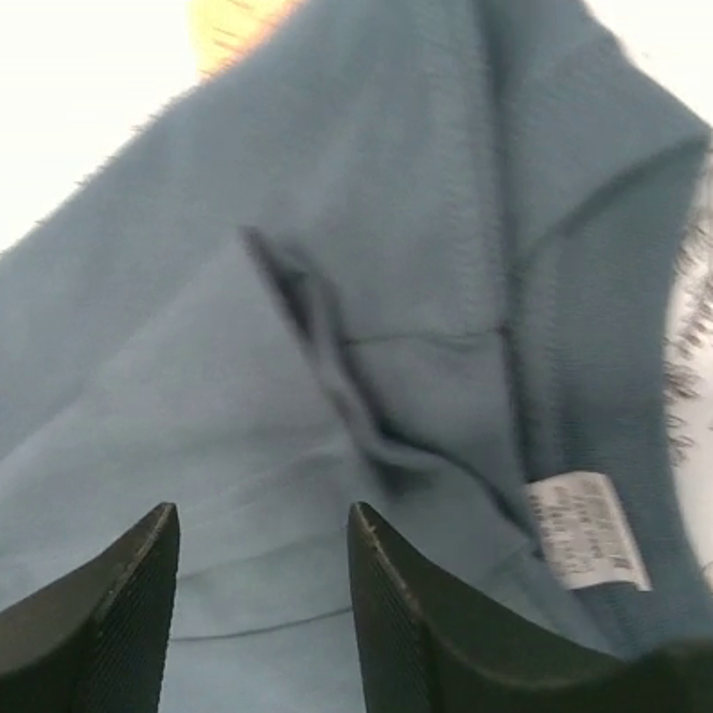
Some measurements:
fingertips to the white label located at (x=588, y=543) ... 0.075 meters
